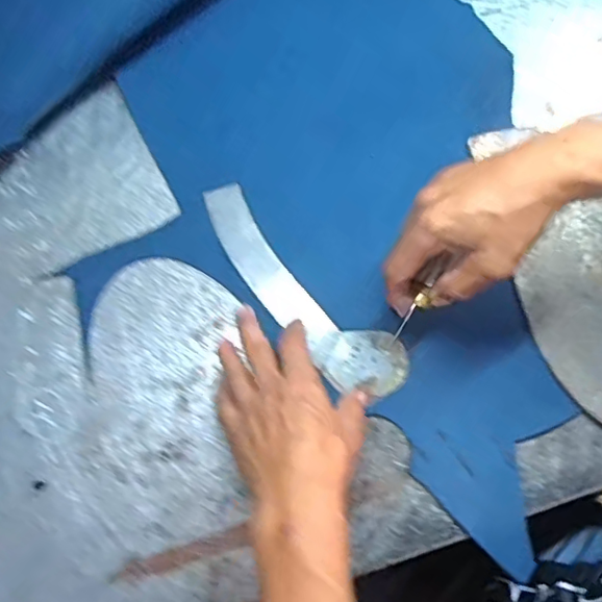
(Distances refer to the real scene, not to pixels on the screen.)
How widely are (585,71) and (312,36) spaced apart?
258 mm

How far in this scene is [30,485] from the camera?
0.453 m

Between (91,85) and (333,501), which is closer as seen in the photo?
(333,501)

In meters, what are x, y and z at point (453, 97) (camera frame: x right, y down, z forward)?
(0.140, -0.186, 0.540)

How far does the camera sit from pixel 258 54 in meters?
0.583

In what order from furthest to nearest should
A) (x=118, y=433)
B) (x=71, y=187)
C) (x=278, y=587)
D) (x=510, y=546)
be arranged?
(x=71, y=187), (x=118, y=433), (x=510, y=546), (x=278, y=587)

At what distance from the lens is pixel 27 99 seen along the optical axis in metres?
0.525

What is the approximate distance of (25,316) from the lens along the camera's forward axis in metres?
0.486

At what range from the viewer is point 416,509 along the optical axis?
44.1 cm

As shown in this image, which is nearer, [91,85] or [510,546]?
[510,546]

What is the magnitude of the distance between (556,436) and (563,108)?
0.281 metres

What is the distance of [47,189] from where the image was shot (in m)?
0.516

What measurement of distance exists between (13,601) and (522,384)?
0.410 metres

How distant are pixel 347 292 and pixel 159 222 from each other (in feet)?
0.564

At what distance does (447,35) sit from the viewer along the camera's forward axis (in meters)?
0.551

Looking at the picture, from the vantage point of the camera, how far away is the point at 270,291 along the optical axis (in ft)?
1.590

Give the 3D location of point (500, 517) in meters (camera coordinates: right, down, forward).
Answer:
(0.144, 0.156, 0.427)

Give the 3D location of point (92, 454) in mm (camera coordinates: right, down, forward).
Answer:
(-162, 119, 458)

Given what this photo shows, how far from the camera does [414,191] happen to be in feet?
1.745

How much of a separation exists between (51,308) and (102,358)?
0.062 m

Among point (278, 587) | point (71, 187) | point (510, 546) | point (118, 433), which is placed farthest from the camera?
point (71, 187)

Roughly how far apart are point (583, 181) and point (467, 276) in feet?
0.287

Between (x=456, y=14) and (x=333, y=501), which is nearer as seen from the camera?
(x=333, y=501)
